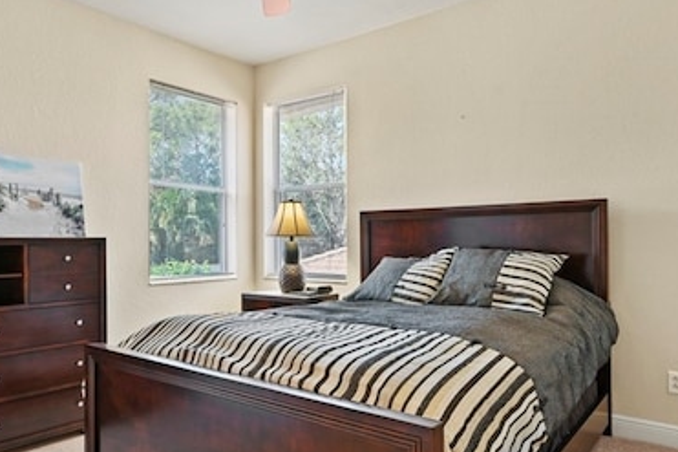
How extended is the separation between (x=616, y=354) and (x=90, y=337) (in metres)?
2.97

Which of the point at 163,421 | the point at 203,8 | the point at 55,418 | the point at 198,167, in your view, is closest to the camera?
the point at 163,421

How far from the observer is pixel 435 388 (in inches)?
58.6

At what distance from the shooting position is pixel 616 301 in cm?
317

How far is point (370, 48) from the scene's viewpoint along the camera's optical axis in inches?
167

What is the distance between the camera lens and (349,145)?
4.32m

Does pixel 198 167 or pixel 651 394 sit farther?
pixel 198 167

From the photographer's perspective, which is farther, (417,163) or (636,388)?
(417,163)

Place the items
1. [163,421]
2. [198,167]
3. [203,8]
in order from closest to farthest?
[163,421] < [203,8] < [198,167]

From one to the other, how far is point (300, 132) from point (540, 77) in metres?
1.96

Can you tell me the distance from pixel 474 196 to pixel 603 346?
126 centimetres

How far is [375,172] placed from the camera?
164 inches

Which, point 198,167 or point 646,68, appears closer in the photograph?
point 646,68

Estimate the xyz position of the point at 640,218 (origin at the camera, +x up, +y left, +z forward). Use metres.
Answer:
(0.03, -1.60, 3.13)

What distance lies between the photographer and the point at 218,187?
465 centimetres

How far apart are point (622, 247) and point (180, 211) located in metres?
3.04

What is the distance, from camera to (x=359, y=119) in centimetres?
428

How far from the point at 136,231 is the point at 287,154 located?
150 cm

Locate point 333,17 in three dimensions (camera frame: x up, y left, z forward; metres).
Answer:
(1.42, 0.05, 3.95)

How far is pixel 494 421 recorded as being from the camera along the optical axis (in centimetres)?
153

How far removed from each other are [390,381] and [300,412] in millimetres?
264

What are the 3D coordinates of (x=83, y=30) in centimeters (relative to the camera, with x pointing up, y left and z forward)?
(128, 169, 364)

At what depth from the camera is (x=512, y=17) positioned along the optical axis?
3.61 m
